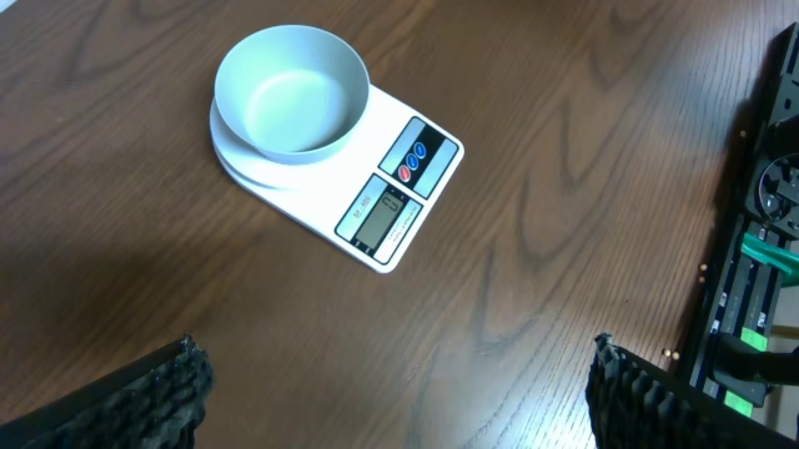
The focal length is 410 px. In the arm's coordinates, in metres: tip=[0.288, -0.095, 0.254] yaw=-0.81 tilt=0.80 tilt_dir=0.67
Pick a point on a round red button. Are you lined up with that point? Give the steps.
Round red button: pixel (403, 172)
Spot straight below the gripper: (370, 367)
Error right in the picture ≈ 0.024 m
Error up in the picture ≈ 0.172 m
Picture right, in the arm's axes = (cos(yaw), sin(yaw)) = (cos(-0.81), sin(-0.81)) = (0.689, -0.724)
Picture up, in the arm's axes = (-sin(yaw), cos(yaw)) = (0.724, 0.689)
Move = error right * picture right + error up * picture up = 0.024 * (0.689, -0.724) + 0.172 * (0.724, 0.689) = (0.141, 0.101) m
Goal = tip + move = (0.288, -0.095) + (0.141, 0.101) = (0.429, 0.006) m
Distance to move = sqrt(0.141^2 + 0.101^2) = 0.173 m
Lined up (within 0.02 m)? 0.173 >= 0.02, so no
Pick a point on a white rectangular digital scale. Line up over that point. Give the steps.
White rectangular digital scale: pixel (358, 195)
Spot straight below the gripper: (370, 367)
Error right in the picture ≈ -0.016 m
Error up in the picture ≈ 0.147 m
Picture right, in the arm's axes = (cos(yaw), sin(yaw)) = (cos(-0.81), sin(-0.81)) = (0.689, -0.724)
Picture up, in the arm's axes = (-sin(yaw), cos(yaw)) = (0.724, 0.689)
Move = error right * picture right + error up * picture up = -0.016 * (0.689, -0.724) + 0.147 * (0.724, 0.689) = (0.095, 0.113) m
Goal = tip + move = (0.288, -0.095) + (0.095, 0.113) = (0.383, 0.018) m
Distance to move = sqrt(0.095^2 + 0.113^2) = 0.148 m
Lined up already (within 0.02 m)? 0.148 >= 0.02, so no
